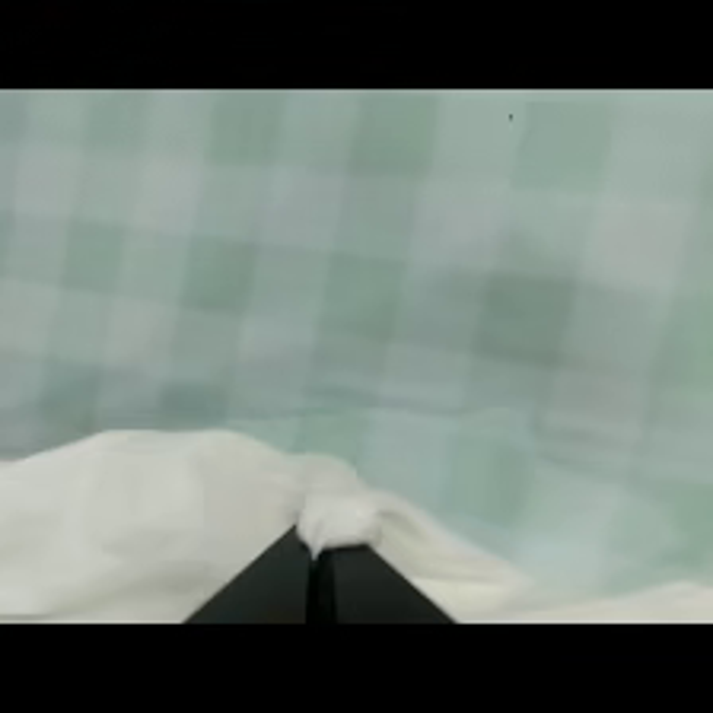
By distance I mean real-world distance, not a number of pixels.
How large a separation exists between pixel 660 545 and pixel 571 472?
4.7 cm

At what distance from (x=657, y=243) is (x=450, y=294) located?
3.51 inches

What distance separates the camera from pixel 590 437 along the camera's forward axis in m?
0.324

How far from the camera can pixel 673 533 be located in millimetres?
316

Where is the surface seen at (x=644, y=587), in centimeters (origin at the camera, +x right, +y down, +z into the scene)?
(14.7, 8.4, 32.2)

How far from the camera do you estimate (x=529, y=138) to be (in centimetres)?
32.8

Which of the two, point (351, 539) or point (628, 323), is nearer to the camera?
point (351, 539)

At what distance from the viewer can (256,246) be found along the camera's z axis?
0.372 meters

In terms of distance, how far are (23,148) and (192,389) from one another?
168 mm

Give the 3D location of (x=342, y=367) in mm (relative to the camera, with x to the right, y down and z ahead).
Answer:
(16, -14, 360)

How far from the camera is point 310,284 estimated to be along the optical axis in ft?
1.192

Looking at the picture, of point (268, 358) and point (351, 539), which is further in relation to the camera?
point (268, 358)

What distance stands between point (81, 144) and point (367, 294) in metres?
0.182

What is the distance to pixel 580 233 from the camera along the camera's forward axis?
1.058 feet

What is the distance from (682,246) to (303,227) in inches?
6.71

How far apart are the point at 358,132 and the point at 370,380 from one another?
0.120 metres

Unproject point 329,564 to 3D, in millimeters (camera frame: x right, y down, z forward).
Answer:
(4, 38, 164)

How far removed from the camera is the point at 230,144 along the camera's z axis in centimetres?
37.4

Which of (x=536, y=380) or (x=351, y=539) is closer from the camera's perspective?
(x=351, y=539)

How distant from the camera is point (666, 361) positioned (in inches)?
12.32

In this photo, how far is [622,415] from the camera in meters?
0.320
